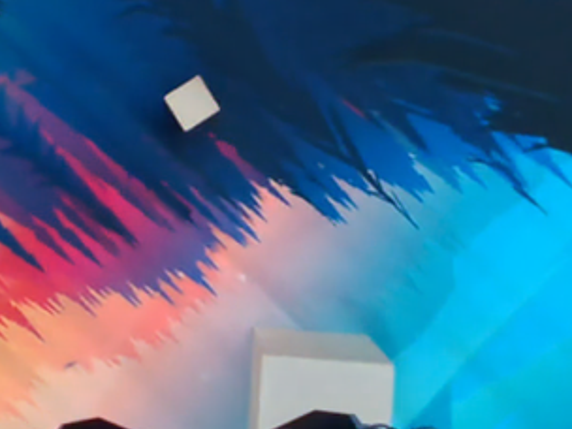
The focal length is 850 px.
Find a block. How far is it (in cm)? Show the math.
Location: (320, 369)
Edges: (253, 383), (394, 383)
Apparent size = 394 - 253 = 141 px
Actual size ~ 6.3 cm
Distance = focal length * actual size / apparent size = 850 * 6.3 / 141 = 38.0 cm
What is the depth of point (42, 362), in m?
0.439
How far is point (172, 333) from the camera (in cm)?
43.9
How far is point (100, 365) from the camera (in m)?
0.439
